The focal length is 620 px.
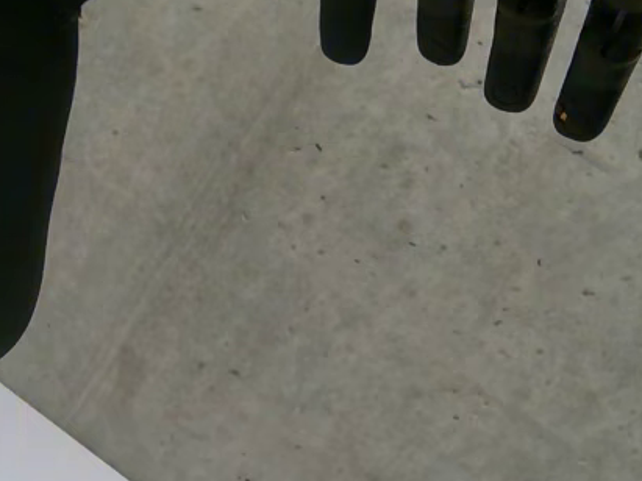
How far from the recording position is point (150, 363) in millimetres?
687

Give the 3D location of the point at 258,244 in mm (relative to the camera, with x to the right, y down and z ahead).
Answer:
(-69, 5, 683)

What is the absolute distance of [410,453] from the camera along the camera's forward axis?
637 mm

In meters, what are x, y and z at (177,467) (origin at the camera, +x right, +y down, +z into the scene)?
(-0.160, 0.253, 0.671)

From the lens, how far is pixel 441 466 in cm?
63.1

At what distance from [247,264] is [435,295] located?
20.7cm

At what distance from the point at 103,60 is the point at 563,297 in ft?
1.90

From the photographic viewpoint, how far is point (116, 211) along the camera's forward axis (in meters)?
0.71

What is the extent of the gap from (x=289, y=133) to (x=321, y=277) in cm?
16.3

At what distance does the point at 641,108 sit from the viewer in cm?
63.8

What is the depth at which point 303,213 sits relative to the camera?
68.0 cm

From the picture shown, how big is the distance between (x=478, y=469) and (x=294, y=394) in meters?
0.21

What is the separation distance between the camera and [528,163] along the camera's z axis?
0.65 m

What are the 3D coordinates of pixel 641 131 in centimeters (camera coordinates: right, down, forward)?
(32.9, -11.1, 63.6)

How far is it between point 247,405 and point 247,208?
21.7cm

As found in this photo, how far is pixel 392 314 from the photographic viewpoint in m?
0.65

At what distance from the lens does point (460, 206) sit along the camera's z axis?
0.66 m

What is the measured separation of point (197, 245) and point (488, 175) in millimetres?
326
